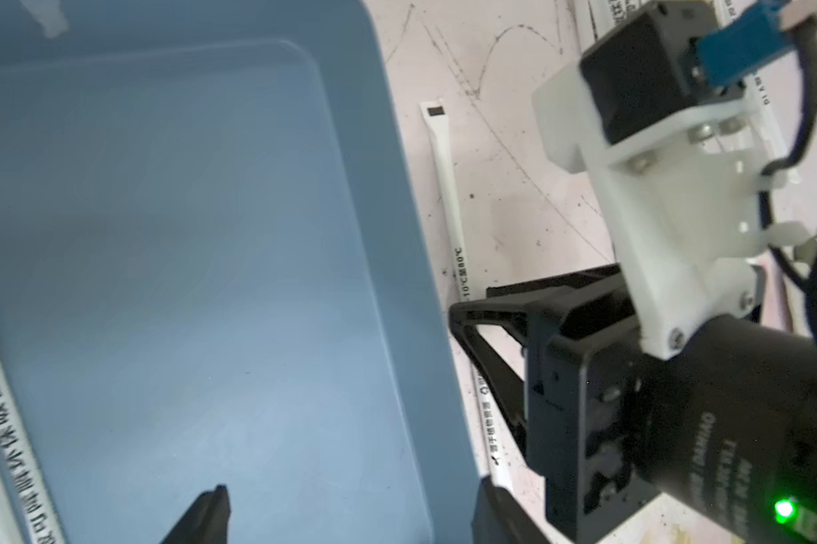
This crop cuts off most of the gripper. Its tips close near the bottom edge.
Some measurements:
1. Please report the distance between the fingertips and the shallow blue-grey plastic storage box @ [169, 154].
I'd put it at 0.141 meters.
